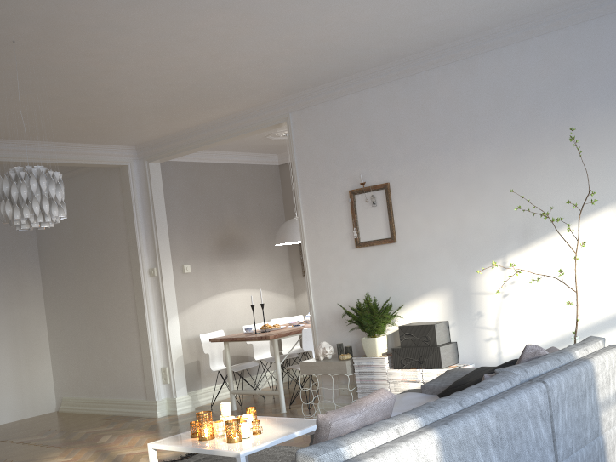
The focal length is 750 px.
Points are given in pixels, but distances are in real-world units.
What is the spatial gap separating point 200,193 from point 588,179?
16.1 ft

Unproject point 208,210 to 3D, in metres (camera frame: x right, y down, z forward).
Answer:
(-1.12, -0.23, 8.57)

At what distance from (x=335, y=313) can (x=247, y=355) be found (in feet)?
8.96

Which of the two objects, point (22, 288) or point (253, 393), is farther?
point (22, 288)

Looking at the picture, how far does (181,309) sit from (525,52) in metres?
4.59

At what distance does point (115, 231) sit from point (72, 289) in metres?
1.10

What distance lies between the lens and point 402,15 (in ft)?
15.3

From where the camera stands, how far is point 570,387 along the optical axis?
354 cm

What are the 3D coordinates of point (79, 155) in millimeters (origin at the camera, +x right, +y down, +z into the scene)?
(-2216, -732, 7390)

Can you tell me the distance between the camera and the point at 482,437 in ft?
9.45

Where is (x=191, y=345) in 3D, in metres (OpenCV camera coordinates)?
(-1.26, 1.24, 8.14)

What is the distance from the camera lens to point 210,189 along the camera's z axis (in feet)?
28.3

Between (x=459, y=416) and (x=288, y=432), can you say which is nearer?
(x=459, y=416)

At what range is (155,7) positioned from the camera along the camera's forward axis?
4.04m

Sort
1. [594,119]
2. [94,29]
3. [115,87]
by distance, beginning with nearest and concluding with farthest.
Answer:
[94,29] → [594,119] → [115,87]

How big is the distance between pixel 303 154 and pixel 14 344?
451 centimetres

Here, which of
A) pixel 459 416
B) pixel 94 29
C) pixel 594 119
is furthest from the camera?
pixel 594 119

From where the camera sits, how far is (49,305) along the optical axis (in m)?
8.99

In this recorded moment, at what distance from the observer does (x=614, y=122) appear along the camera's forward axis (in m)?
4.73

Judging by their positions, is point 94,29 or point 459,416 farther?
point 94,29

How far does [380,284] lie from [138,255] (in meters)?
2.96

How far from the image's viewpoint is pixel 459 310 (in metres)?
5.49

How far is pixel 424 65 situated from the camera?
5.58 metres
